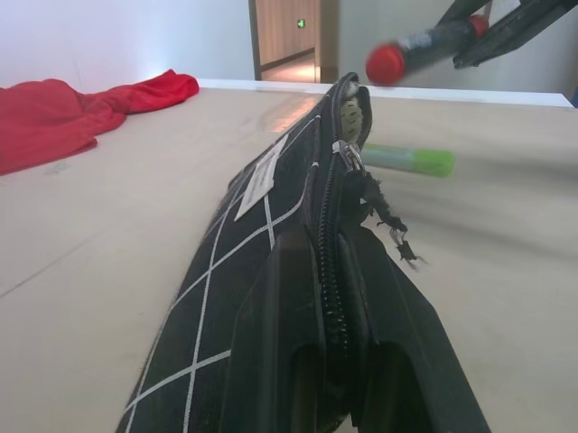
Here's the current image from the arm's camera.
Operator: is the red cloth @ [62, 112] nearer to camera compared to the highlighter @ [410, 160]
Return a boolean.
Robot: false
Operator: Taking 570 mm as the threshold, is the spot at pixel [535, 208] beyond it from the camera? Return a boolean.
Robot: false
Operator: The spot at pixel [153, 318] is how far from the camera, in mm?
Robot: 194 mm
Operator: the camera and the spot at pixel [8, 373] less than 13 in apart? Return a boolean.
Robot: true
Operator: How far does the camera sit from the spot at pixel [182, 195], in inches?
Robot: 12.7 in
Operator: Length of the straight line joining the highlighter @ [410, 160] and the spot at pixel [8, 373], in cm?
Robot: 32.6 cm
